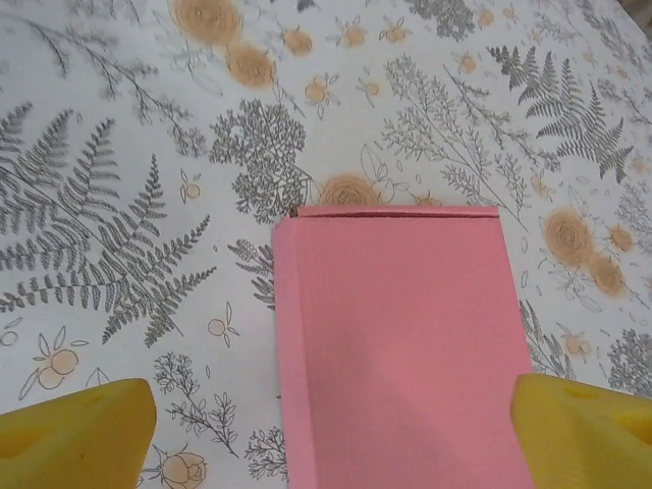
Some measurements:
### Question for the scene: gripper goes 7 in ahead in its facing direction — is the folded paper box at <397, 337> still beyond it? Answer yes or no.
No

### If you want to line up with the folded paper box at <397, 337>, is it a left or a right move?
Right

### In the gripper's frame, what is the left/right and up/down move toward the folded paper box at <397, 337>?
Right 1.3 in and down 2.1 in

